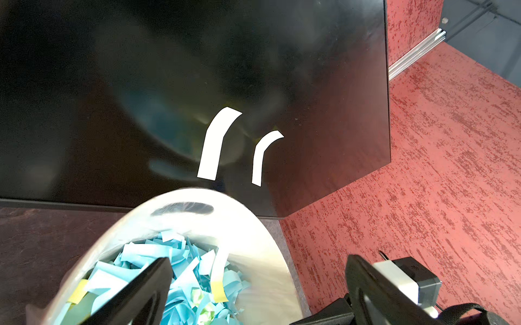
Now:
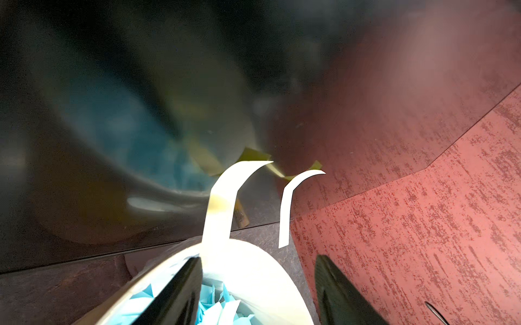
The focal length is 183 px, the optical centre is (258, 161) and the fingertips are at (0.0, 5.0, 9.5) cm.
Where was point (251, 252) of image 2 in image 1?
[233, 207]
